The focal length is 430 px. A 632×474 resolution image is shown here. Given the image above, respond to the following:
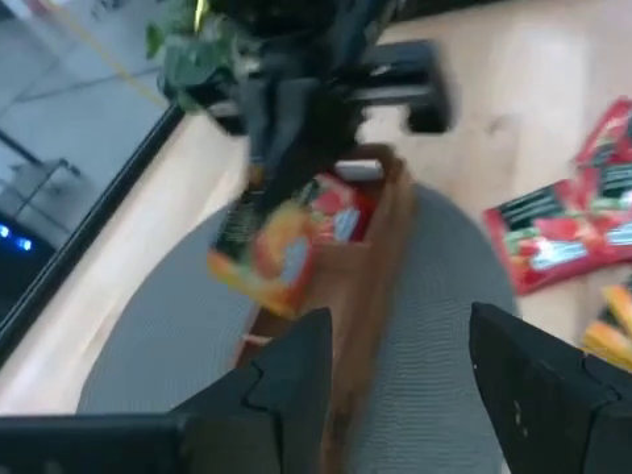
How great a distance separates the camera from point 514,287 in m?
0.269

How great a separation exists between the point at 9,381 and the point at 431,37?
58.4 cm

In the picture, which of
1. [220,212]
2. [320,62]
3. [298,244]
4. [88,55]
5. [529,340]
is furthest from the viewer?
[88,55]

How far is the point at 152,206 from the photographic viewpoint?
0.538 m

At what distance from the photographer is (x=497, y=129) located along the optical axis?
0.361 m

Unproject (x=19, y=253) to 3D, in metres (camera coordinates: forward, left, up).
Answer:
(2.267, 1.477, -0.084)

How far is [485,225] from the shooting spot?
30.8cm

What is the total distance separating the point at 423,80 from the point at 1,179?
11.160 ft

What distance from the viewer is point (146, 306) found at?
424 millimetres

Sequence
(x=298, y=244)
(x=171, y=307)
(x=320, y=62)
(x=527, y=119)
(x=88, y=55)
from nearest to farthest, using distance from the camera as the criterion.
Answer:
(x=320, y=62), (x=298, y=244), (x=527, y=119), (x=171, y=307), (x=88, y=55)

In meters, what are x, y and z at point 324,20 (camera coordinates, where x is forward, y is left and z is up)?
(0.244, -0.005, 0.123)

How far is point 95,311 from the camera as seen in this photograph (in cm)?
45.7

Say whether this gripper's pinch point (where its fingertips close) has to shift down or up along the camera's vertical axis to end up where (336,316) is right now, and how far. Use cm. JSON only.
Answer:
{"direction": "down", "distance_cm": 3.1}

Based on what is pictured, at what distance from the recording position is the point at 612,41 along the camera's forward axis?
36.3cm

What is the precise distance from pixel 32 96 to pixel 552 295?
483.7 cm

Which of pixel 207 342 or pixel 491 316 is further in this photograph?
pixel 207 342

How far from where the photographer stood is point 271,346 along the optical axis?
0.082 m

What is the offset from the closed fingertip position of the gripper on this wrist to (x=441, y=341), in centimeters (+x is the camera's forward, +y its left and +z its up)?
(16.2, -6.1, -4.8)

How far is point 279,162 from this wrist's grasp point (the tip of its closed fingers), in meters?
0.148

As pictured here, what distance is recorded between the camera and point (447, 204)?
33.5cm

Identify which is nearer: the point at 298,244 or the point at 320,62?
the point at 320,62

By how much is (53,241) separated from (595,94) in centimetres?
263.2

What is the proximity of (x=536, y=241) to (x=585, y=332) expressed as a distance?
0.068 meters

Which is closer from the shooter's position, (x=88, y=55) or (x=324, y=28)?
(x=324, y=28)

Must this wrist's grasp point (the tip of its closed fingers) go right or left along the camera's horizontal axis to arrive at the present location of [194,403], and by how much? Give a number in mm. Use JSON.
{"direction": "left", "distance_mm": 38}

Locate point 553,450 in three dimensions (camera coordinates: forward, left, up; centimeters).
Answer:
(6.5, -3.9, -3.5)

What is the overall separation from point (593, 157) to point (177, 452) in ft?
1.120
